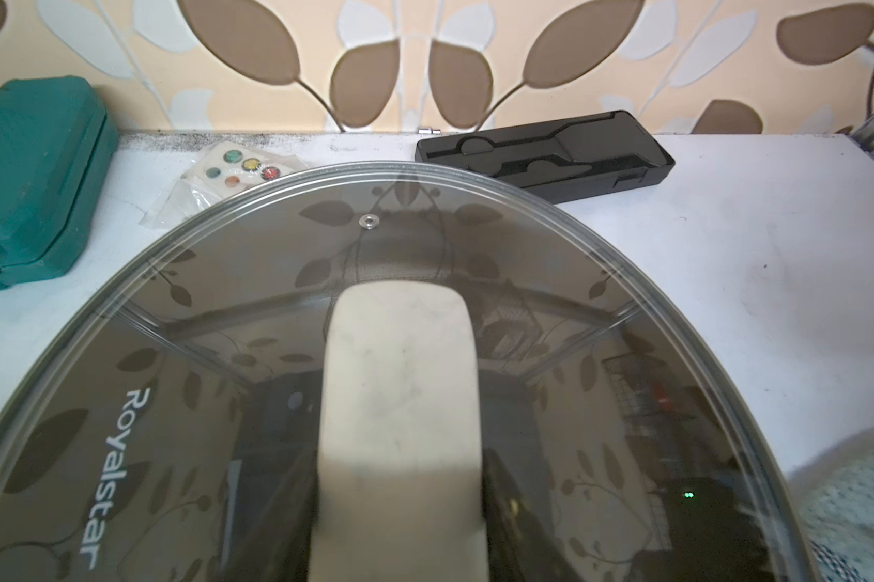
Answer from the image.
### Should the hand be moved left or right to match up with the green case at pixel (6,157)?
left

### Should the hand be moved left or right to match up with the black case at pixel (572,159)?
right

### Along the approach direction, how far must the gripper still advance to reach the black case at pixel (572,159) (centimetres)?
29.1

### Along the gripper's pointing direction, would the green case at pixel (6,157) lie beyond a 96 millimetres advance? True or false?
true

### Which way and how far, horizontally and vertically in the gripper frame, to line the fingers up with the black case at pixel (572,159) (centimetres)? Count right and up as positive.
[17.0, 2.5]

